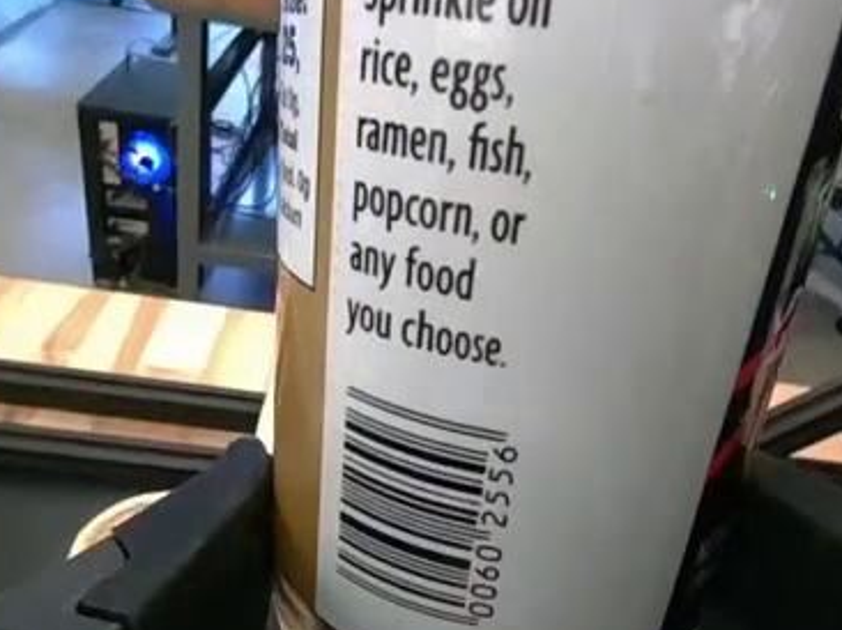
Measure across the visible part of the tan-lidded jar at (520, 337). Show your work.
True size ≈ 5.3 cm
Edges: (282, 334), (781, 341)
Size in pixels = √((781 − 282)² + (341 − 334)²) = 499 px
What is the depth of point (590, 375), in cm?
7.0
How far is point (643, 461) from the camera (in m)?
0.07
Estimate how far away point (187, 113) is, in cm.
172.9
